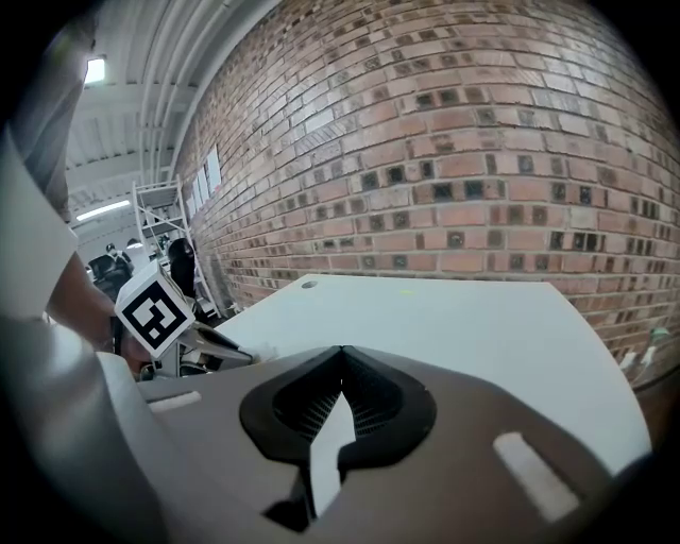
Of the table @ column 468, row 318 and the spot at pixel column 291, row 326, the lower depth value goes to the table @ column 468, row 318.
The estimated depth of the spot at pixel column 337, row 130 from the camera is 15 in.
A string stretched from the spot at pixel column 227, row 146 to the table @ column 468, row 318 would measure 50 in.
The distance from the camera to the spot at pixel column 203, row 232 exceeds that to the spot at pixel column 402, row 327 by 40 in.
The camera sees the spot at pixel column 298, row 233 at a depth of 24 in.
